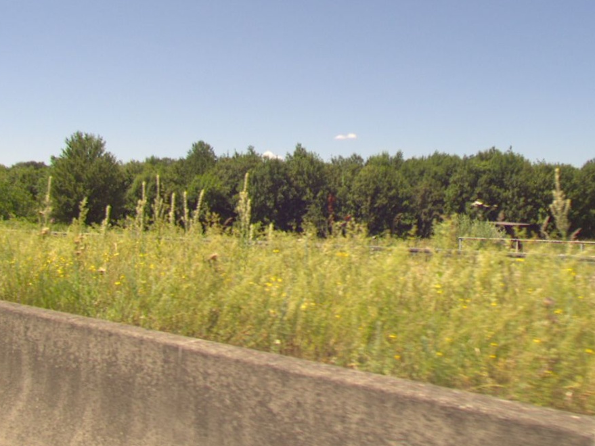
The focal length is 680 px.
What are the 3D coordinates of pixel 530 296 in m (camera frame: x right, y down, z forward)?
(1.20, 0.36, 3.48)

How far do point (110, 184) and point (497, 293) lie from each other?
74807 millimetres

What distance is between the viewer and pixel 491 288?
4224 millimetres

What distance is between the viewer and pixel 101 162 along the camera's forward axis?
247 feet

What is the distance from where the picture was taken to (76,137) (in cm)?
7851

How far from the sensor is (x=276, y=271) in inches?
248

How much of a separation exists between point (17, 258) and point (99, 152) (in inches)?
2891

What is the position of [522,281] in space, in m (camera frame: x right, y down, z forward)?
(1.33, 0.34, 3.99)

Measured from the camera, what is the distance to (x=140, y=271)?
25.3ft

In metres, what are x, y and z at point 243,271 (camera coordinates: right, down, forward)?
(-0.53, 0.45, 6.59)

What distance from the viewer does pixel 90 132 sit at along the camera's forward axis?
7850cm

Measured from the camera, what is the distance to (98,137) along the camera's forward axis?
78126mm

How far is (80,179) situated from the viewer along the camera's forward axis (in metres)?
77.1

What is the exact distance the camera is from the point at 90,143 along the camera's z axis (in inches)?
3113
